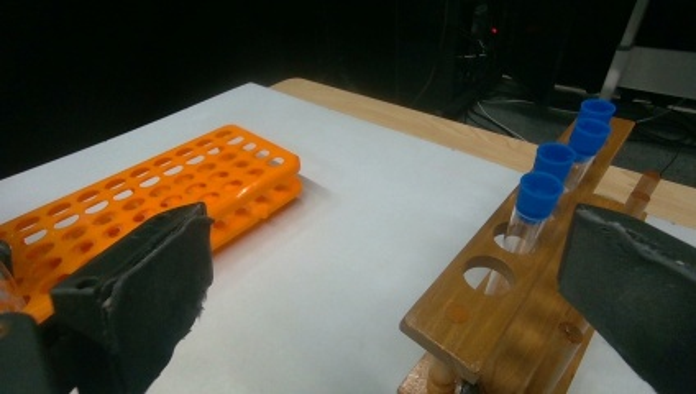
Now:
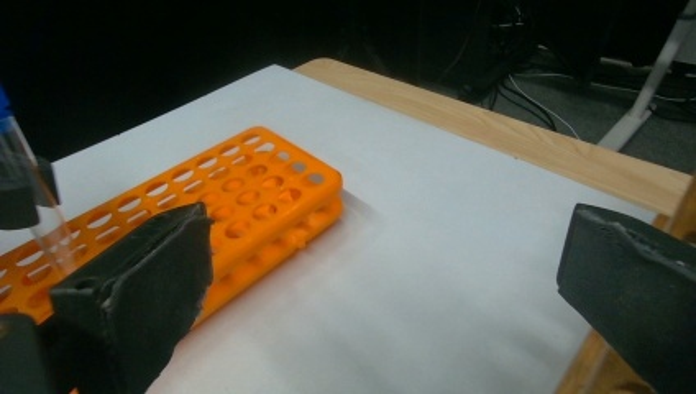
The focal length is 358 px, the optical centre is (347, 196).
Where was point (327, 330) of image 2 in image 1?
[283, 281]
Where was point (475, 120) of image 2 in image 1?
[424, 124]
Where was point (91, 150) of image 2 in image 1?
[78, 154]
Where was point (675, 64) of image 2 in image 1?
[622, 90]
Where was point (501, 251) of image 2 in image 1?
[433, 218]
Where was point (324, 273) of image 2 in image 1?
[284, 240]
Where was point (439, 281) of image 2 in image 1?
[380, 241]
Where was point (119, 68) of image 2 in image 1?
[104, 92]
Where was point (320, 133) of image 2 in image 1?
[288, 136]
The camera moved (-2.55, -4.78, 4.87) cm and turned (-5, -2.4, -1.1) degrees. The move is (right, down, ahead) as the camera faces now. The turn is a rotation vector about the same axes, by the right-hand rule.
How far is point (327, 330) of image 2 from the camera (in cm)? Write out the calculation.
Match in image 1: (283, 281)
Lens distortion: small
Corrected for the turn = (283, 281) rotated by (5, 2.4, 1.1) degrees = (298, 247)
Disparity in y = 247 − 330 = -83 px
Pixels from centre = 247 − 196 = 51 px
Depth = (focal length × move down − pixels from centre × move ahead) / disparity = (358 × (-4.78) − 51 × 4.87) / (-83) = (-1711.24 − 248.37) / (-83) = -1959.61 / (-83) = 23.6 cm
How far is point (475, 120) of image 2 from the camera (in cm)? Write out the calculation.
Match in image 1: (424, 124)
Lens distortion: small
Corrected for the turn = (424, 124) rotated by (5, 2.4, 1.1) degrees = (443, 92)
Disparity in x = 443 − 475 = -32 px
Pixels from centre = 443 − 347 = 96 px
Depth = (focal length × move right − pixels from centre × move ahead) / disparity = (358 × (-2.55) − 96 × 4.87) / (-32) = (-912.9 − 467.52) / (-32) = -1380.42 / (-32) = 43.1 cm
